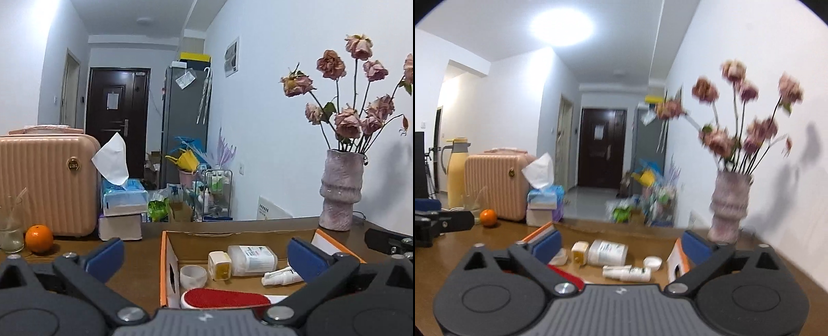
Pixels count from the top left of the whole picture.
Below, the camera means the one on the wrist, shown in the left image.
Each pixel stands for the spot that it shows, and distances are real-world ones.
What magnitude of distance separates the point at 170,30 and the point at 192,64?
4.324 ft

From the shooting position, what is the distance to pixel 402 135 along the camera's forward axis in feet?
2.123

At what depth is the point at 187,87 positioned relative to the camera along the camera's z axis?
3.044 meters

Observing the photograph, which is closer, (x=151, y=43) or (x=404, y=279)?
(x=404, y=279)

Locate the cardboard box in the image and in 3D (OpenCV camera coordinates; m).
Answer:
(164, 267), at (-0.057, 0.135, 0.329)

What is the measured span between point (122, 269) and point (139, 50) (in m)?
4.742

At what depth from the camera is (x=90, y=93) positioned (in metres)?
4.287

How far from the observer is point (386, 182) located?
71.7 cm

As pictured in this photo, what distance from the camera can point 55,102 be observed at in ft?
9.044

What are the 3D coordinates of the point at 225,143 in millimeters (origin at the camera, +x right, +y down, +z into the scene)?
(181, -245, 2500)

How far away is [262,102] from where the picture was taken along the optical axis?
5.682 ft

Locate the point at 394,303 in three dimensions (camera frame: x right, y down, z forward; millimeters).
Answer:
(54, 38, 51)

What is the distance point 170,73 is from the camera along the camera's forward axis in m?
2.986

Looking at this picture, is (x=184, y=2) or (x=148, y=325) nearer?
(x=148, y=325)

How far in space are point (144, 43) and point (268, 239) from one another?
4599 millimetres

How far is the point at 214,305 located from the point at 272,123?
1416 mm

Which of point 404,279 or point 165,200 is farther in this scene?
point 165,200

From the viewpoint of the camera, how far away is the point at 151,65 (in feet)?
14.716
